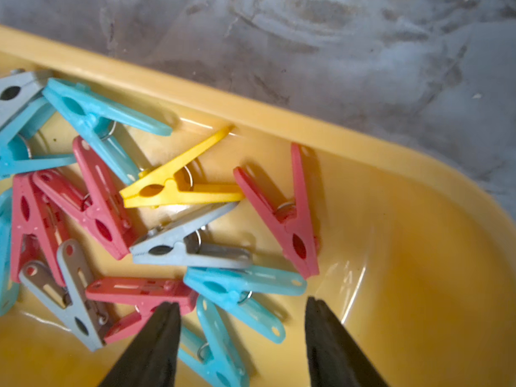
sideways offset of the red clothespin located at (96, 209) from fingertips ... left 6.8 cm
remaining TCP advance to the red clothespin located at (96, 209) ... 4.1 cm
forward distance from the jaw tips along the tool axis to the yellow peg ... 4.6 cm
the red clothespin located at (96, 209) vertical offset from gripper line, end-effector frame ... up 1.0 cm
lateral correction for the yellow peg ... left 4.1 cm
